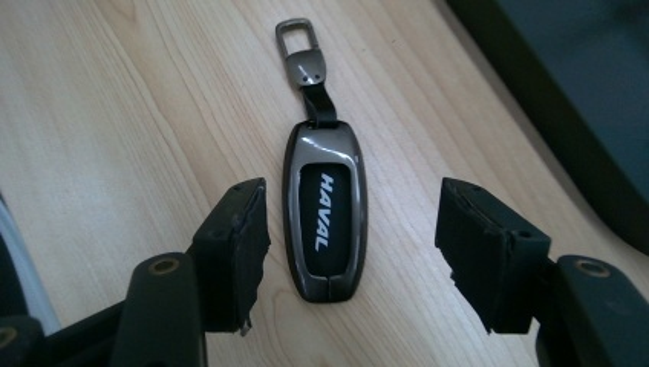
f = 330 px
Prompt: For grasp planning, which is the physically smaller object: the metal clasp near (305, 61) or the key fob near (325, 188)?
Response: The metal clasp.

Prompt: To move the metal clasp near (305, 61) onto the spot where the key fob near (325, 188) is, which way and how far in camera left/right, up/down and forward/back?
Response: 1.1 cm to the right / 6.9 cm down / 1.9 cm back.

